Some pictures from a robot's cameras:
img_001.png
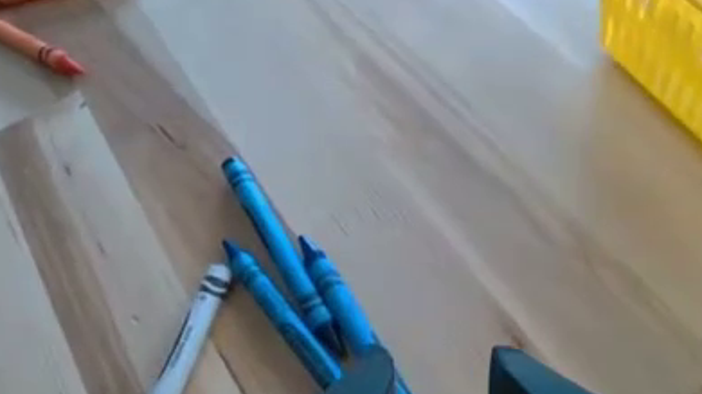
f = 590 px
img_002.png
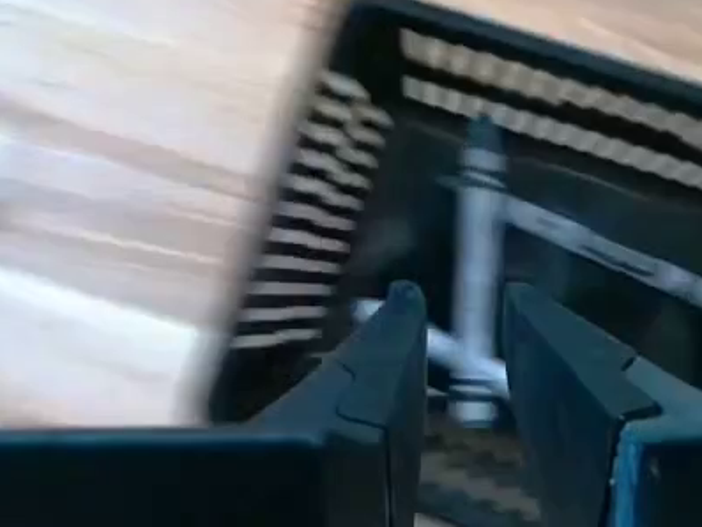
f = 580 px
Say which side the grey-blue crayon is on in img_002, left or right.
right

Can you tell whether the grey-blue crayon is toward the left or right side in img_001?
left

